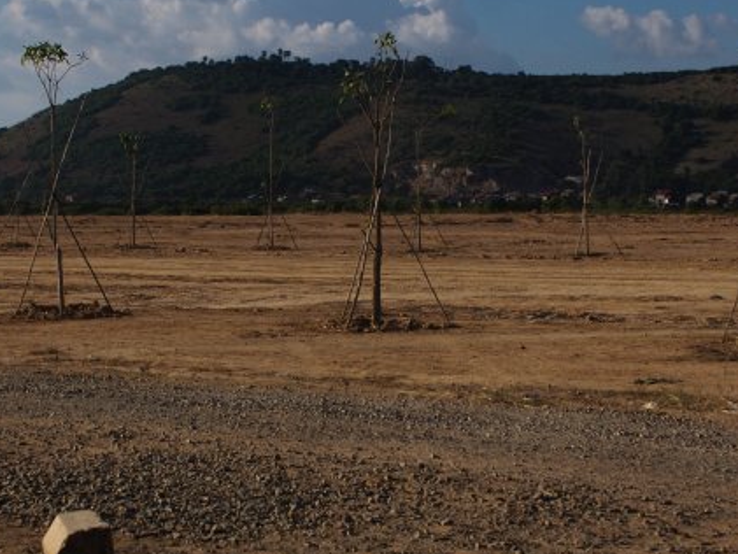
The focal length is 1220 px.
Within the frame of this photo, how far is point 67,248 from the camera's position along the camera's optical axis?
4319 cm

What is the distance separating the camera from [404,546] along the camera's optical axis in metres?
7.38

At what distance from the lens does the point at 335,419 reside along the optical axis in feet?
37.2

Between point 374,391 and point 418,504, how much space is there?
5.38m

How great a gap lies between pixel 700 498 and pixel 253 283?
68.7 ft

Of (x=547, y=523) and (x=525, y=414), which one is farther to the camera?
(x=525, y=414)

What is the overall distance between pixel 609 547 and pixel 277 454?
3.09 meters

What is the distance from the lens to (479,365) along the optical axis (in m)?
15.6

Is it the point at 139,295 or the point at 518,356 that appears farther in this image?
the point at 139,295

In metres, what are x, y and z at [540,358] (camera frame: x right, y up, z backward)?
(2.25, -1.07, -16.27)

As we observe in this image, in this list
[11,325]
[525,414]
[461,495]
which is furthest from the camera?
[11,325]

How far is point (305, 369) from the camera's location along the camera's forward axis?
1543 cm

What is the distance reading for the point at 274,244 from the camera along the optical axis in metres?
44.7

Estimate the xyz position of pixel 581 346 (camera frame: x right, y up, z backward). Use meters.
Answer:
(2.99, -0.98, -17.54)

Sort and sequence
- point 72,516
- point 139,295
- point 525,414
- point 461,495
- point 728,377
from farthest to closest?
point 139,295 > point 728,377 > point 525,414 > point 461,495 > point 72,516

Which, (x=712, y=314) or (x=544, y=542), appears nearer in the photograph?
(x=544, y=542)

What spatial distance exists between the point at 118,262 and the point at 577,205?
134ft

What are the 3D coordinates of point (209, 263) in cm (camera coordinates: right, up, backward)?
(-467, 38, -3527)

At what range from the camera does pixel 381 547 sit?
24.0ft

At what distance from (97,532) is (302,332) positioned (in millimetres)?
12671

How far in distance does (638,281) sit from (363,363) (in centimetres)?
1437

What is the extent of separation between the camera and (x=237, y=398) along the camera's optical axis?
41.4ft

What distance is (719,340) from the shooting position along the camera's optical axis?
17.8 meters
